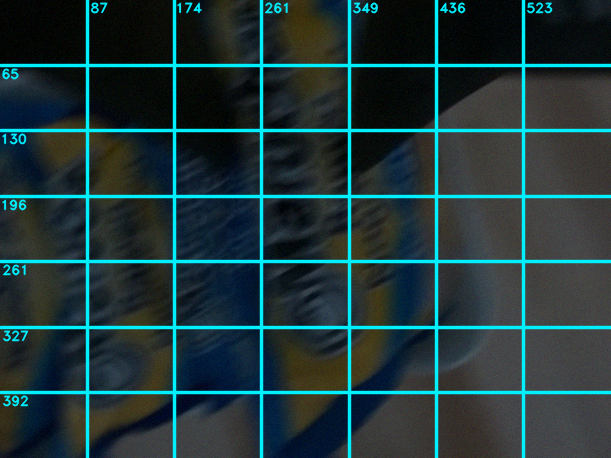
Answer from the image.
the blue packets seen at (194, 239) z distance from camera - 11.4 cm.
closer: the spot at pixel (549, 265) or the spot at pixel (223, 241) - The spot at pixel (223, 241).
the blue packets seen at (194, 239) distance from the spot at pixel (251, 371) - 3.9 cm.
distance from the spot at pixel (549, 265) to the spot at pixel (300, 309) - 18.8 cm.
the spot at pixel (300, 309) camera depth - 9.5 cm.
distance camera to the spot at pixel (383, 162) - 10.3 cm.
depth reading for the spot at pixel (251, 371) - 9.9 cm.
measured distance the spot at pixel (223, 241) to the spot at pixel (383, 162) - 4.4 cm.
